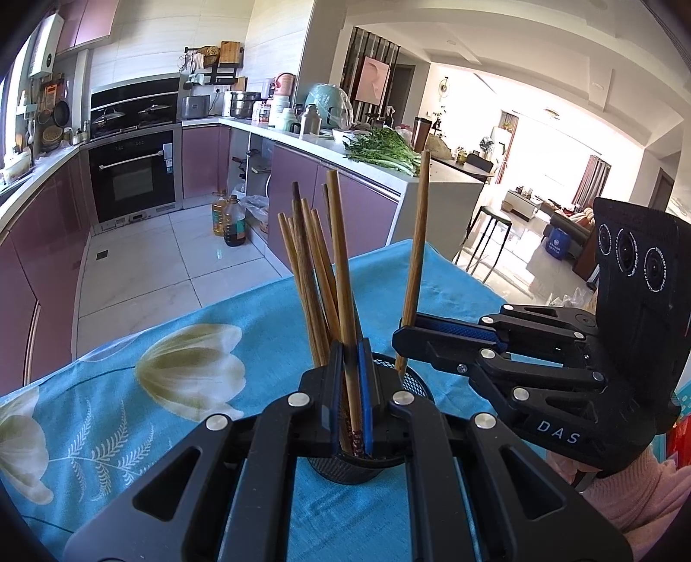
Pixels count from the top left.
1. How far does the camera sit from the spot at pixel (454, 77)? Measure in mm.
3546 millimeters
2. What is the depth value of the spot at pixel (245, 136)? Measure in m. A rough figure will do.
1.49 meters
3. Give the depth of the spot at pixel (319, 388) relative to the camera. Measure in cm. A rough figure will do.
9 centimeters
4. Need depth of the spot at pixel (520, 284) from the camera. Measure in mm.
2364 millimeters
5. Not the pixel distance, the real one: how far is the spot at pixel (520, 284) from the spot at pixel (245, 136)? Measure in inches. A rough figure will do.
111 inches
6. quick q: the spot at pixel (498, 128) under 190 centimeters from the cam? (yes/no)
no
